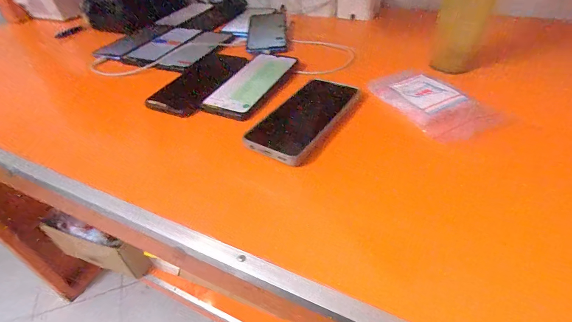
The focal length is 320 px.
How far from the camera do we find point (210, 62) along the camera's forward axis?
572mm

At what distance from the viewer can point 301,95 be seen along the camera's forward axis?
44.1cm

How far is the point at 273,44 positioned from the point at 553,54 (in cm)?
42.1

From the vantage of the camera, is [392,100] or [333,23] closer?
[392,100]

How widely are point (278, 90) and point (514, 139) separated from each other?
31.5 centimetres

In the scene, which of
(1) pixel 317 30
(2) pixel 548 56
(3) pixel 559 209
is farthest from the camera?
(1) pixel 317 30

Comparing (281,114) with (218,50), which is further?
(218,50)

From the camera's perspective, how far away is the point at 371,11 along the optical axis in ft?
2.326

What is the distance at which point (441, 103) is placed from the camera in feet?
1.249

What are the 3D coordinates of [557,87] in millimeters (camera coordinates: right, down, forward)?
(356, -96, 419)

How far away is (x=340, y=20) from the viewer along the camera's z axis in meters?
0.692

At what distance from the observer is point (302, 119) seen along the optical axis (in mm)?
445

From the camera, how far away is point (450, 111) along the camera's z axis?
1.256 ft

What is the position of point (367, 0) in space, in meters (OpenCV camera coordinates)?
(0.179, -0.354, 0.708)

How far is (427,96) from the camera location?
0.395 m

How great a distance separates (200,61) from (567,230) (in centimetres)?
56.9

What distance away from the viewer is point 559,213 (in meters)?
0.375

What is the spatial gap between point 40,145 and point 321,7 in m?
0.641

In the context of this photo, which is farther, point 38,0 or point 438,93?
point 38,0

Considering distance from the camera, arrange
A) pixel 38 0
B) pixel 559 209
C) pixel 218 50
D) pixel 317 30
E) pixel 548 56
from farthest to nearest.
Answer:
pixel 38 0 → pixel 317 30 → pixel 218 50 → pixel 548 56 → pixel 559 209

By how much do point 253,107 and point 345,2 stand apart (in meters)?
0.428

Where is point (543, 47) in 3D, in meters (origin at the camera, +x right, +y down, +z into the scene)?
(0.367, -0.162, 0.458)

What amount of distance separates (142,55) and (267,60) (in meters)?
0.310
